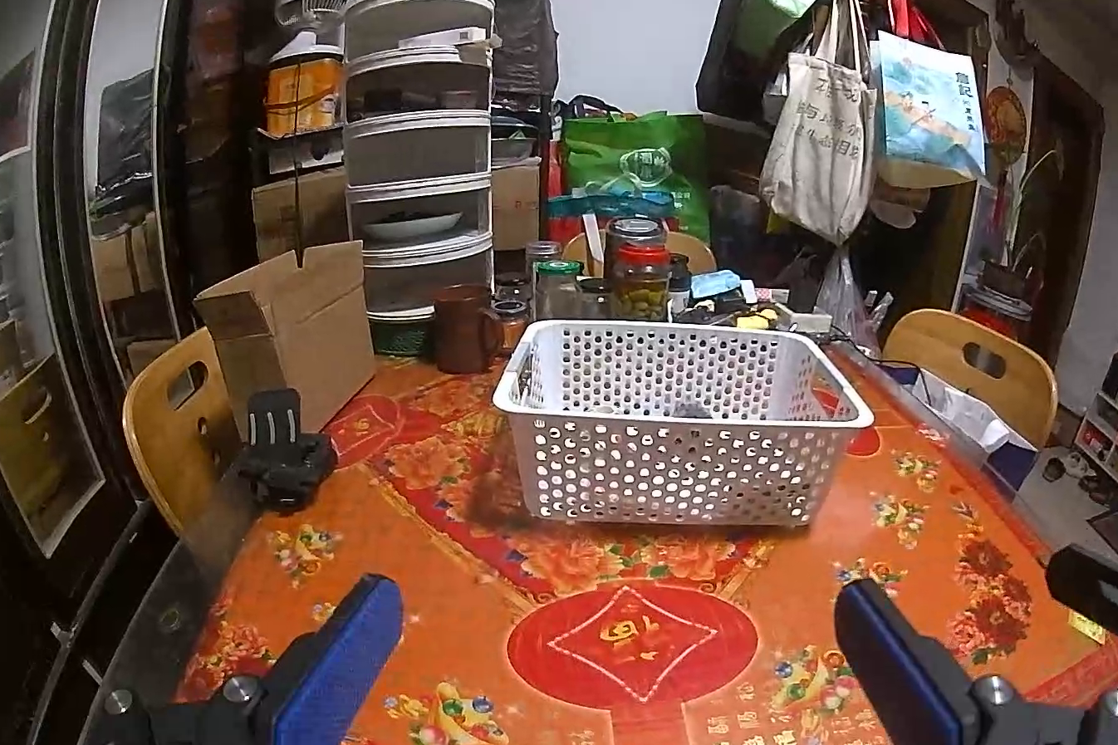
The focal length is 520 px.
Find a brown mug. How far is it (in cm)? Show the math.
Pixel: (461, 328)
Edge pixels: (467, 285), (467, 374)
Span in pixels = 374 - 285 = 89 px
True span: about 13.6 cm
Distance from the camera = focal length * true span / span in pixels = 520 * 13.6 / 89 = 79.5 cm
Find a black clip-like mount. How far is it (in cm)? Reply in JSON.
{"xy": [287, 452], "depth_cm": 45.5}
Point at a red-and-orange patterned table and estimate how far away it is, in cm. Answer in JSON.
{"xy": [632, 735], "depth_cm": 29.6}
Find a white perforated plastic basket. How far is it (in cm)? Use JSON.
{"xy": [674, 436], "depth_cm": 39.1}
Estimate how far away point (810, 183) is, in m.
1.029
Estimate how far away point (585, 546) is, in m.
0.451
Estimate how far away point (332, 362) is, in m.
0.608
